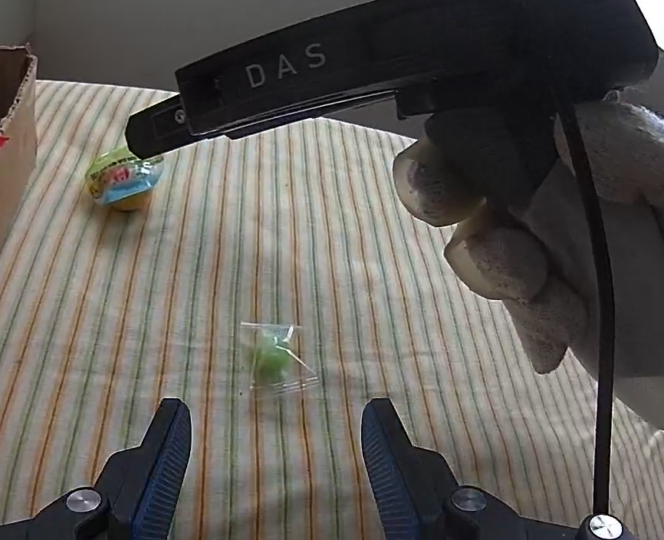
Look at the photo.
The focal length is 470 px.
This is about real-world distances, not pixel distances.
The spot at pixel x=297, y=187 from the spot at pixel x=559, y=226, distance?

16.0 cm

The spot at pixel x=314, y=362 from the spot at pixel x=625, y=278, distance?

12.3 cm

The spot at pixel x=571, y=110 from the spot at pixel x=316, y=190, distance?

17.9 cm

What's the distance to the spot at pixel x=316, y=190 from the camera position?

26.6 cm

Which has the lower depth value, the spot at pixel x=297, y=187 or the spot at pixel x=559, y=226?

the spot at pixel x=559, y=226

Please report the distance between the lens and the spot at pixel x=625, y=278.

12.8 cm

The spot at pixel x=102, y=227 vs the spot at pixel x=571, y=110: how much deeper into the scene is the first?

9.8 cm

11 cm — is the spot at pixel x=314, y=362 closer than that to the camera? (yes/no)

no

